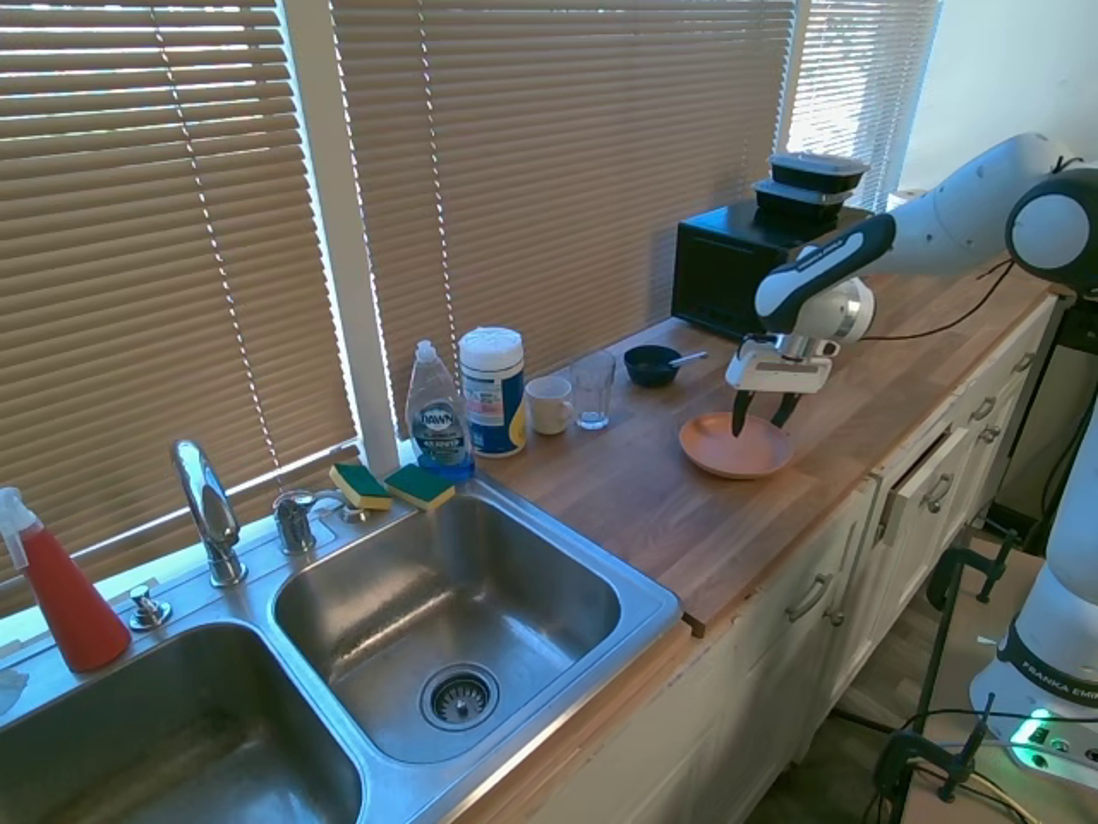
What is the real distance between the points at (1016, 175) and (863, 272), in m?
0.20
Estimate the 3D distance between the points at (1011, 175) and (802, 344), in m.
0.43
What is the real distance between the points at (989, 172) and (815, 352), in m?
0.44
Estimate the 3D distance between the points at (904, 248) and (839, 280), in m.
0.09
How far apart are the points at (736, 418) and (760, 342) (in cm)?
14.4
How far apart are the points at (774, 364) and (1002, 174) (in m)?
0.48
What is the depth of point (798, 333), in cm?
102.6
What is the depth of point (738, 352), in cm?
113.3
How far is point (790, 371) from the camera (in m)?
1.18
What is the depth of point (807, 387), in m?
1.21
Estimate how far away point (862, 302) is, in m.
1.01
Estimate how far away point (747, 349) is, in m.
1.13
